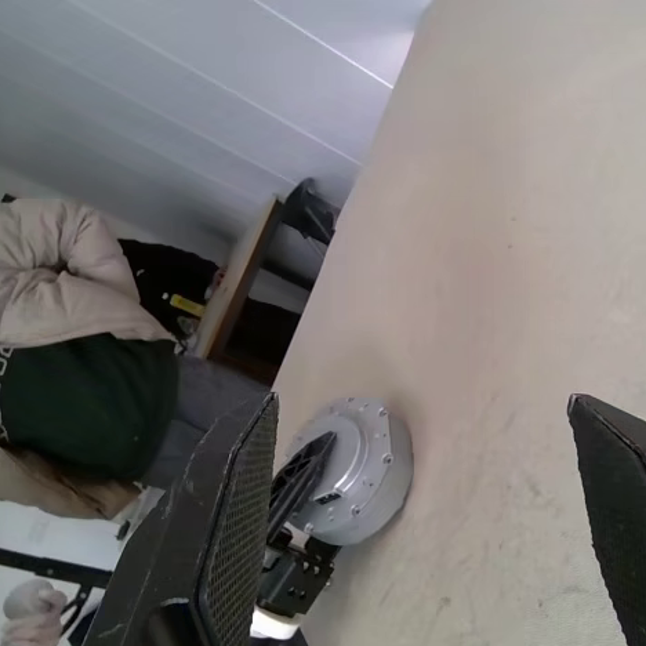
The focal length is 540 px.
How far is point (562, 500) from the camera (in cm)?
21.6
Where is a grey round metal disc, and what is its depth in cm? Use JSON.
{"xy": [362, 489], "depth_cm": 31.3}
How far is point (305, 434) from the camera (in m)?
0.367
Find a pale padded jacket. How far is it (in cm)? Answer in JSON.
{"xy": [31, 272], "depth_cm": 113.8}
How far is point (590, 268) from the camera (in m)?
0.254
